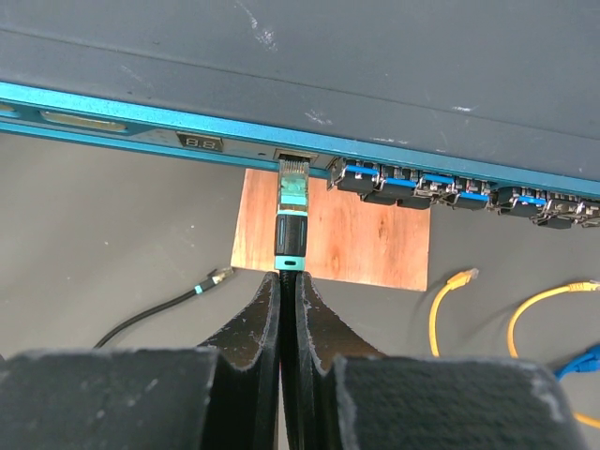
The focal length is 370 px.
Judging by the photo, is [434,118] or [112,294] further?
[112,294]

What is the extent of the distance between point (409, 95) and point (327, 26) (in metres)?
0.036

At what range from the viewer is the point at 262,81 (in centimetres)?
11.6

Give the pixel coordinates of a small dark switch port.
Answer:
(293, 154)

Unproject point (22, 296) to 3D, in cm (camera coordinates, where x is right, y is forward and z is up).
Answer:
(-28.7, 37.5, -7.1)

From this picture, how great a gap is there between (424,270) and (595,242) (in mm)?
242

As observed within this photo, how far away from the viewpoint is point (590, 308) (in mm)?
447

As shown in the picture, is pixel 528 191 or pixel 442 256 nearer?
pixel 528 191

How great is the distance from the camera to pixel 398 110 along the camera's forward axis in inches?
4.81

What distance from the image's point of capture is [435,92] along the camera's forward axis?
12.5 cm

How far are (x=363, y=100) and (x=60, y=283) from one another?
0.390 metres

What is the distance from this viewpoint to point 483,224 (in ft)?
1.477

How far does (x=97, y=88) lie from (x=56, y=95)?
12mm

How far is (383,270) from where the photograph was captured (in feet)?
1.360

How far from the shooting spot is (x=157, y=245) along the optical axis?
1.314 feet

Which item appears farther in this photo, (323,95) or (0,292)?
(0,292)

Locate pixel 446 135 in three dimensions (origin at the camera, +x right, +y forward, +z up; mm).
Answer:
(50, 124, 31)

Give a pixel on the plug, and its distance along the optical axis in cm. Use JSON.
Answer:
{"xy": [292, 216], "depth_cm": 13.5}

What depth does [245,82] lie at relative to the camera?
0.116 meters
